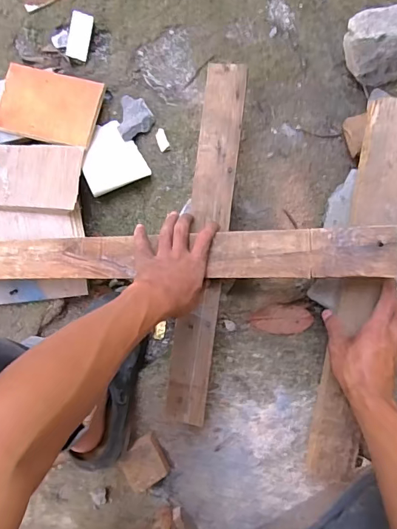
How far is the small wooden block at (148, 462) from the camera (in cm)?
65.2
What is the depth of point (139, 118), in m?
0.678
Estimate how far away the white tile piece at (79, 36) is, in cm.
70.4
